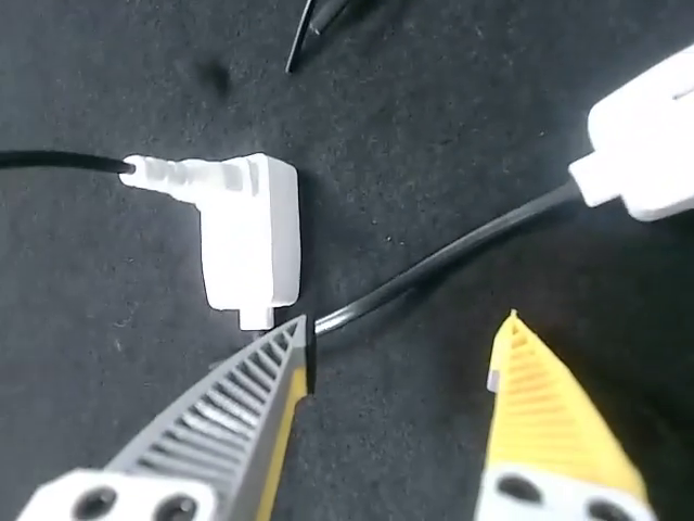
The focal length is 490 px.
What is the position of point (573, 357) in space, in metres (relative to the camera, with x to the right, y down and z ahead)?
(0.059, 0.025, 0.122)

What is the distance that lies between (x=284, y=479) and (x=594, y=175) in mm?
126

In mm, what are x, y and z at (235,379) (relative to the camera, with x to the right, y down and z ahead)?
(-21, 26, 103)

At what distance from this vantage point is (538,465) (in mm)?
77

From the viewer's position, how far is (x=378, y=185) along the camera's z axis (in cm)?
15.4

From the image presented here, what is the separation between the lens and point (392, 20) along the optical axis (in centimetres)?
15.8

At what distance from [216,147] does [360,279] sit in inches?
3.18

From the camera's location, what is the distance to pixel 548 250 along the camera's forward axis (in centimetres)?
12.8

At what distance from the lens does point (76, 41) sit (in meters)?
0.243

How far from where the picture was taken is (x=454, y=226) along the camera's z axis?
140 mm

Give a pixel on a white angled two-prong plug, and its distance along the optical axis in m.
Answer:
(252, 232), 0.154 m

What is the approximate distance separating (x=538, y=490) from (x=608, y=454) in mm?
15

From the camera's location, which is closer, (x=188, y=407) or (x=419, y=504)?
(x=188, y=407)

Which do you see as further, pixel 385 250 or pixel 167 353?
pixel 167 353

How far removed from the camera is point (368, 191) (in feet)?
0.509

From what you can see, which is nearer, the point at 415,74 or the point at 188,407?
the point at 188,407

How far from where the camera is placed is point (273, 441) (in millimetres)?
94

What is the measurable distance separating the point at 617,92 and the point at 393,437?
10.5 cm
